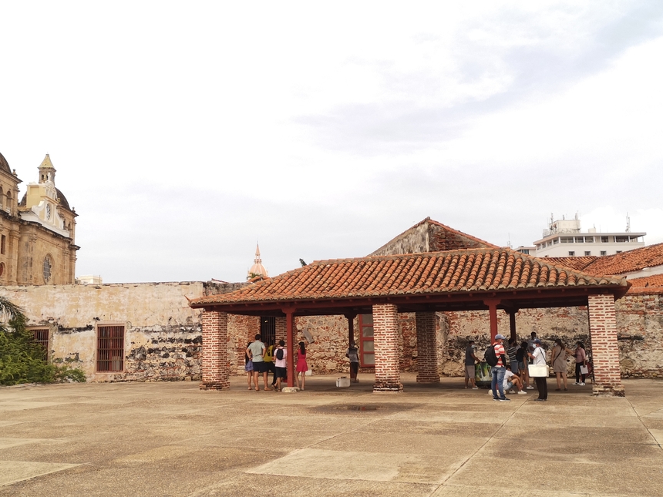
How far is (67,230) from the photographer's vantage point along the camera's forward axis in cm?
5532

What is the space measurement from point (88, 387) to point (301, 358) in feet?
26.7

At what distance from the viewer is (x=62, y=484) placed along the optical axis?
559 cm

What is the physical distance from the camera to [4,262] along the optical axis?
44610 millimetres

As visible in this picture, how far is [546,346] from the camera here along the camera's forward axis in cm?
2127

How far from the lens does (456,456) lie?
266 inches

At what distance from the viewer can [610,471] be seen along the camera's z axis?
601 centimetres

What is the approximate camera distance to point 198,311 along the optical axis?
22179mm

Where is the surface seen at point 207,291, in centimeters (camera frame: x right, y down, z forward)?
(-468, 164, 2285)

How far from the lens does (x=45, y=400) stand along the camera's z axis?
1457cm

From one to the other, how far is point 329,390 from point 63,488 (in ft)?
37.9

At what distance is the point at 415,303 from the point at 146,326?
11379mm

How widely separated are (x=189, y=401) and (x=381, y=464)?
832 centimetres

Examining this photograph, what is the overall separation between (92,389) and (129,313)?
13.7 feet

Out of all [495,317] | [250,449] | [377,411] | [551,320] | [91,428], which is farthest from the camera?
[551,320]

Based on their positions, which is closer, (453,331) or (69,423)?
(69,423)

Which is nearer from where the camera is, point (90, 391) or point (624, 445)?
point (624, 445)

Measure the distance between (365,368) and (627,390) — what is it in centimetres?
1148

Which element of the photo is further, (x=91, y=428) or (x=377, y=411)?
(x=377, y=411)

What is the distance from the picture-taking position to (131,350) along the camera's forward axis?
22157 mm

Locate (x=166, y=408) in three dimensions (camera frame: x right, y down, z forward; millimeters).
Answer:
(-3366, 3250, 12261)

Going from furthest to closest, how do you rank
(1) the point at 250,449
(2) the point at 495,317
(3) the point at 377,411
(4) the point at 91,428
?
(2) the point at 495,317, (3) the point at 377,411, (4) the point at 91,428, (1) the point at 250,449

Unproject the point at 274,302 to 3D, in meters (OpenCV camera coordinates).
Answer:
(-1.52, 1.44, 16.24)
